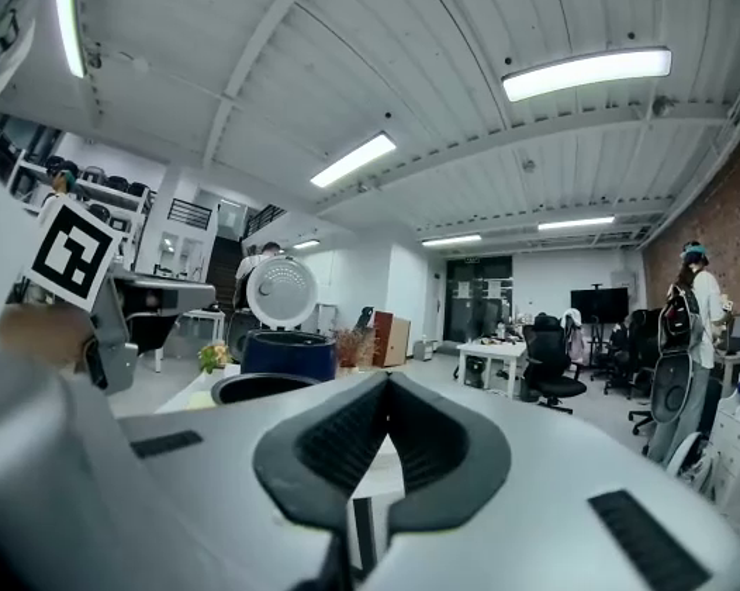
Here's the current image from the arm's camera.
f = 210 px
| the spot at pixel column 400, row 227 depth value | 4.2 meters |
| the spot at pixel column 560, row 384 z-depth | 1.5 meters |
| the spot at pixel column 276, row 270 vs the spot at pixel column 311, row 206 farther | the spot at pixel column 311, row 206 |
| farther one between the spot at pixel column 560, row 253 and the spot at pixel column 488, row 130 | the spot at pixel column 560, row 253 |
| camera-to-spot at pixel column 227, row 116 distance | 1.5 meters |
